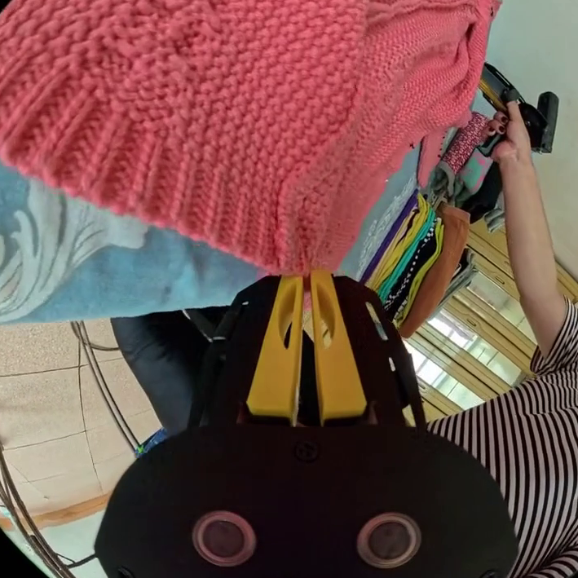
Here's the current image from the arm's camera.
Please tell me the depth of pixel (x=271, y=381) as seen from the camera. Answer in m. 0.072 meters
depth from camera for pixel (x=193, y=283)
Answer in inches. 6.1 inches
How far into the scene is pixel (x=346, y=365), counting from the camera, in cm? 7.5 centimeters
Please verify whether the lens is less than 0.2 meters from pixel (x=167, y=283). yes
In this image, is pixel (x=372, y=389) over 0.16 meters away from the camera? no
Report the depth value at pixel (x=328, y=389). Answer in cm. 6.9 centimeters
